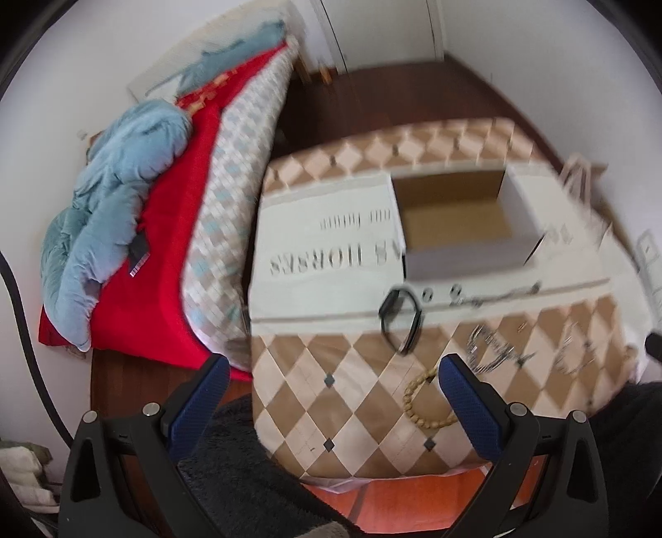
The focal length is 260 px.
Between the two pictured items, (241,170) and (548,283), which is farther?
(241,170)

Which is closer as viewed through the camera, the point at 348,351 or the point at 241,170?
the point at 348,351

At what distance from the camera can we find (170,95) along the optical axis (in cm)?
124.0

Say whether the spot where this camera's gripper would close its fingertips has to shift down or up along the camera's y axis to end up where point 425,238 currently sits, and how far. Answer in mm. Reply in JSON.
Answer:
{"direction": "up", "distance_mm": 92}

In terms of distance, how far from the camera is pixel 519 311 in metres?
0.26

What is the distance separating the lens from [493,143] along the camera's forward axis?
0.37 metres

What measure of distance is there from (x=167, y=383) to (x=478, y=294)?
1188 mm

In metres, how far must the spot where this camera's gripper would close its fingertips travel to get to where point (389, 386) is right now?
0.18

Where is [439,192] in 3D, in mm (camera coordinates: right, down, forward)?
(151, -125, 322)

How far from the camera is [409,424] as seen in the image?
0.25 metres

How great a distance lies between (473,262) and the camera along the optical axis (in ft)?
0.88

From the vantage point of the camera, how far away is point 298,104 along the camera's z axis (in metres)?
1.48

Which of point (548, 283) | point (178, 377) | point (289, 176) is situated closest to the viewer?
point (548, 283)

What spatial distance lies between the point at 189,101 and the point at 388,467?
5.931 feet

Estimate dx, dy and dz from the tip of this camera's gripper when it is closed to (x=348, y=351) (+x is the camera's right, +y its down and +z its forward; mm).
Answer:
(19, 53, 172)

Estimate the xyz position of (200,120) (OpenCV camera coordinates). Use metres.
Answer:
(-0.440, -0.532, 0.636)

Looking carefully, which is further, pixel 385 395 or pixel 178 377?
pixel 178 377

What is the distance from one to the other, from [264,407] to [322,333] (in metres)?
0.13

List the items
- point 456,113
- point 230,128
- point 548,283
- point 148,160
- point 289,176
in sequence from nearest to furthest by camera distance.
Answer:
point 548,283 < point 289,176 < point 148,160 < point 230,128 < point 456,113

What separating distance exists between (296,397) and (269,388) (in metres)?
0.04

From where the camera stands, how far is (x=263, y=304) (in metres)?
0.36

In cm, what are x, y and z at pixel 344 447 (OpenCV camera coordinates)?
(1.3, 19.9, 25.6)

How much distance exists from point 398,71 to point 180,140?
1.75m

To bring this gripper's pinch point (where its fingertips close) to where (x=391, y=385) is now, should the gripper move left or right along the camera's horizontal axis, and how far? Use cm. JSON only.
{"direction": "right", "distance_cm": 6.9}

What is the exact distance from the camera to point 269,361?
32.6 centimetres

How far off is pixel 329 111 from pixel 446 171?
1.38m

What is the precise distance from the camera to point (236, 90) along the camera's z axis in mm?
748
